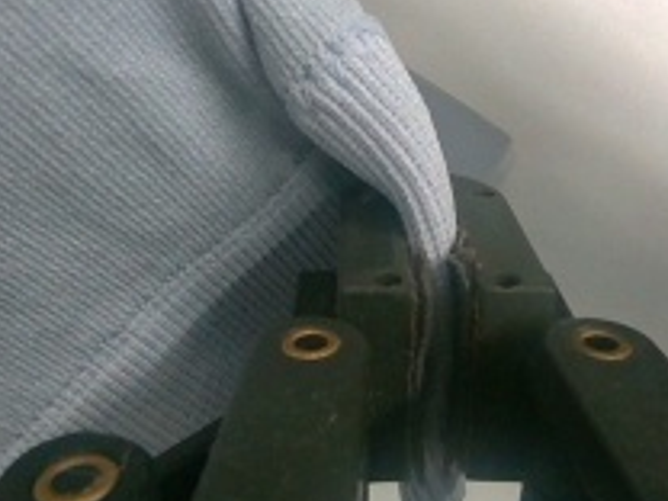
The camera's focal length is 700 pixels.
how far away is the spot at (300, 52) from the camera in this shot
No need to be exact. 10 cm
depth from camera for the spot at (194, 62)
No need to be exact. 11 cm
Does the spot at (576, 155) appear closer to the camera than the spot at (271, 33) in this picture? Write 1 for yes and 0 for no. 0
